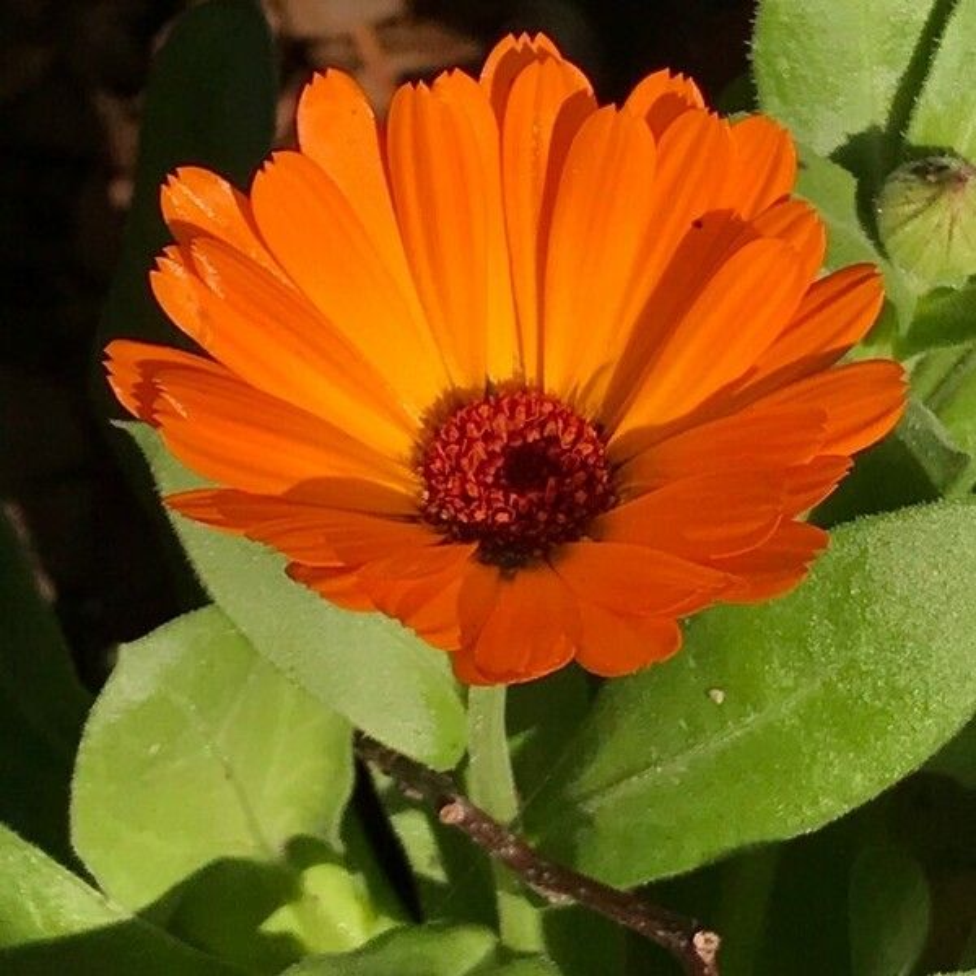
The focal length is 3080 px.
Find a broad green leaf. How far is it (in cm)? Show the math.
Location: (218, 796)
Opposite edges: (137, 643), (300, 952)
Apparent span = sqrt((300 - 137)**2 + (952 - 643)**2) = 349 px
Physical span ~ 2.8 cm
Depth = focal length * physical span / apparent span = 3080 * 2.8 / 349 = 24.7 cm
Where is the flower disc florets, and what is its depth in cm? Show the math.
Location: (514, 475)
Opposite edges: (423, 480), (609, 470)
Apparent span = sqrt((609 - 423)**2 + (480 - 470)**2) = 186 px
Physical span ~ 1.5 cm
Depth = focal length * physical span / apparent span = 3080 * 1.5 / 186 = 24.8 cm
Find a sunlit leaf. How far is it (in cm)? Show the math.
Location: (324, 636)
Opposite edges: (126, 425), (461, 750)
Apparent span = sqrt((461 - 126)**2 + (750 - 425)**2) = 467 px
Physical span ~ 3.5 cm
Depth = focal length * physical span / apparent span = 3080 * 3.5 / 467 = 23.1 cm
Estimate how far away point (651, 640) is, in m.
0.202
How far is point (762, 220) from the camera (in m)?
0.222
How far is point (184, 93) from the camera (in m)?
0.277
